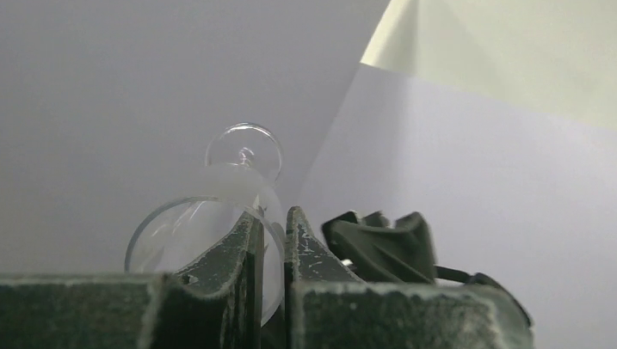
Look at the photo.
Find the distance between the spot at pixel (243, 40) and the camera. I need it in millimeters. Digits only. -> 778
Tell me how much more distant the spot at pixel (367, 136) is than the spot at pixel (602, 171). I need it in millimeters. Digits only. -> 300
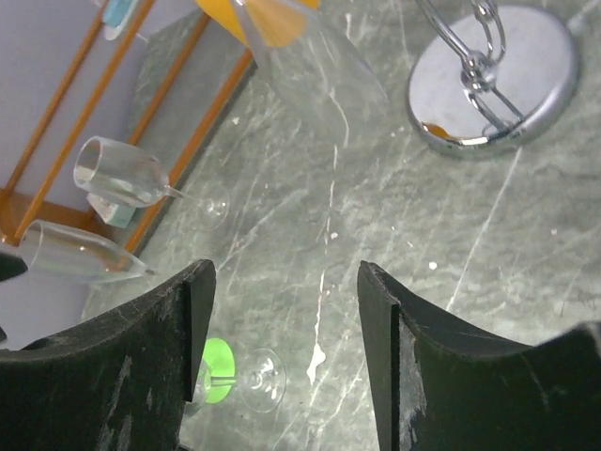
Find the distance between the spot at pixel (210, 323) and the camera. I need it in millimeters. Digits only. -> 510
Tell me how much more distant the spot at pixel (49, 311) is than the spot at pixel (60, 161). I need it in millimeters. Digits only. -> 145
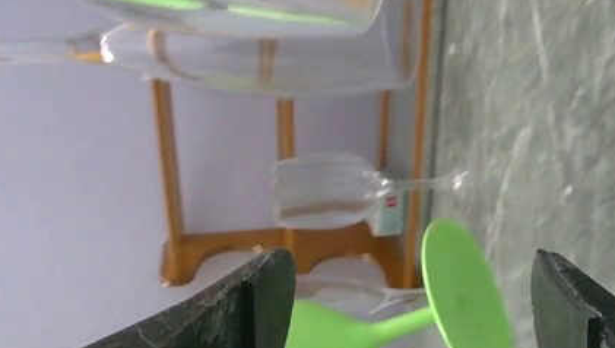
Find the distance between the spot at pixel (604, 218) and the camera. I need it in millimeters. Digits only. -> 351
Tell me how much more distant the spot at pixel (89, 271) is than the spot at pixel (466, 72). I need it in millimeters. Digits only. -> 307
